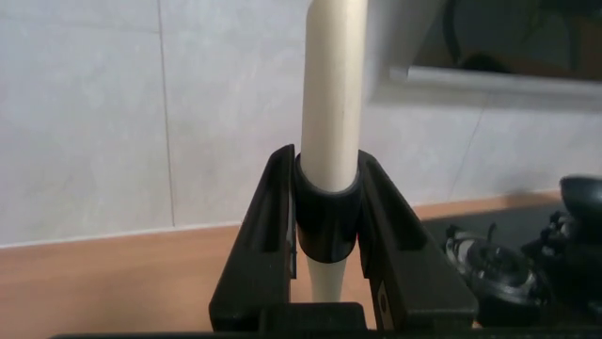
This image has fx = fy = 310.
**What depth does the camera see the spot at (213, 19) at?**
Close to 529 millimetres.

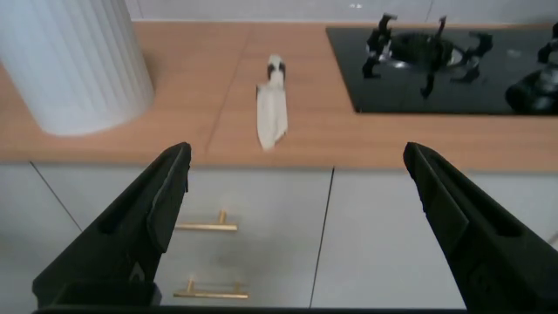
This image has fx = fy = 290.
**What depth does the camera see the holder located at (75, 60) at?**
Close to 309 millimetres.

